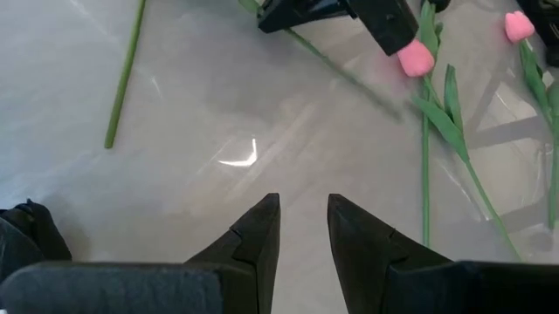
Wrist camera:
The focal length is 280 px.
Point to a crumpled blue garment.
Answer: Crumpled blue garment not found.
